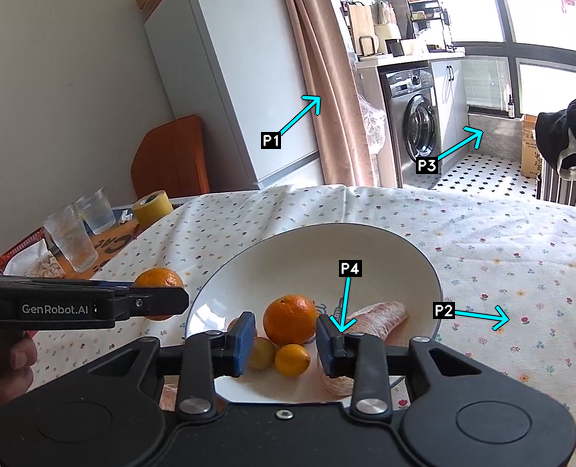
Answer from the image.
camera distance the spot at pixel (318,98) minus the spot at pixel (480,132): -1013 mm
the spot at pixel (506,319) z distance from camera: 192 mm
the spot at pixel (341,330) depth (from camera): 203 mm
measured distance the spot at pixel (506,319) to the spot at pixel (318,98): 1113 mm
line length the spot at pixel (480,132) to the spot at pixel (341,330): 2715 mm
